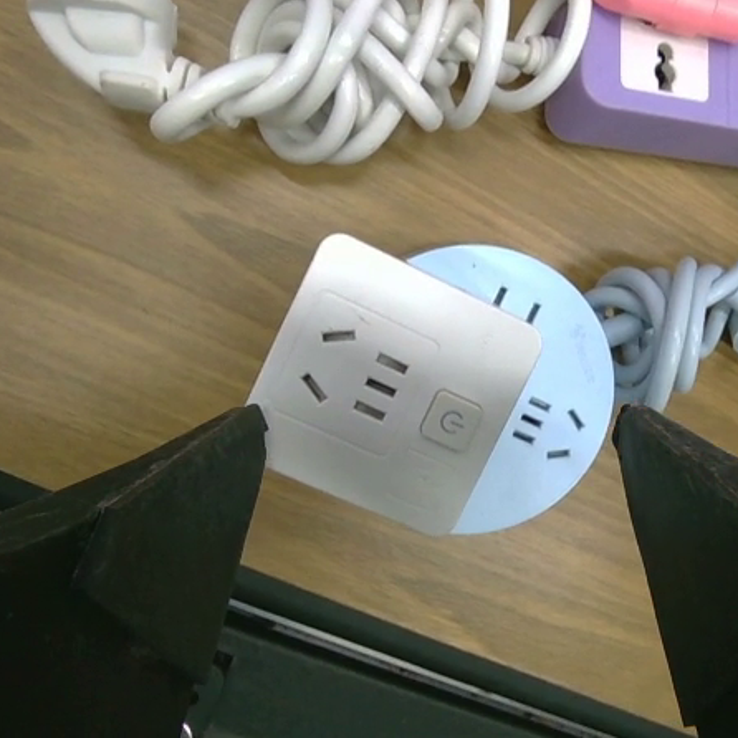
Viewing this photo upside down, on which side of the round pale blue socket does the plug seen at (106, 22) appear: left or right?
right
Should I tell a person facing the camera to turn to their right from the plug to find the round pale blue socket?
no
